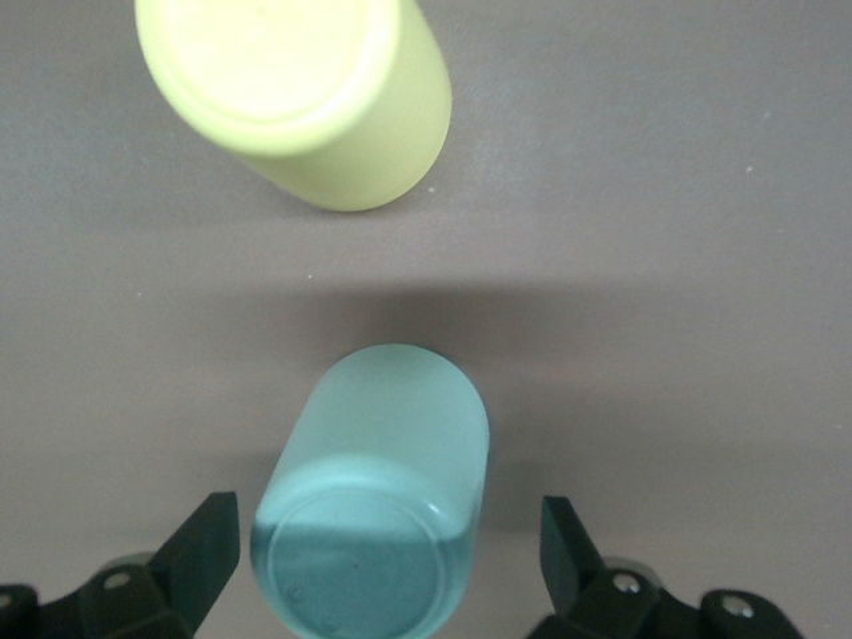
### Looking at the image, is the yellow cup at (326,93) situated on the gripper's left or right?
The side of the gripper that the yellow cup at (326,93) is on is the left.

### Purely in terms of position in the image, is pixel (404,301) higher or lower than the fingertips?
Pixel (404,301) is higher in the image.

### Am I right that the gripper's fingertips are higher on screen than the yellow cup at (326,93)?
No.

